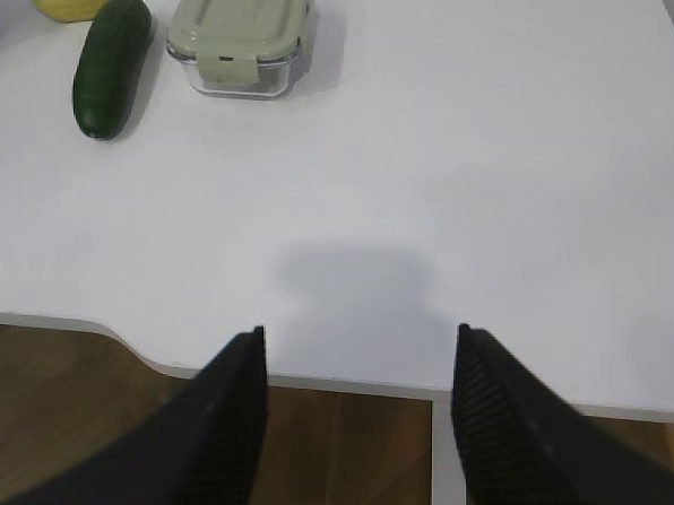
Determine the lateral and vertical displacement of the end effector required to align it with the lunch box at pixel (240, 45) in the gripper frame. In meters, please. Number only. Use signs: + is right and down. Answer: -0.083, -0.040
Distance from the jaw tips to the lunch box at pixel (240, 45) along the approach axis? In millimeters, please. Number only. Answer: 350
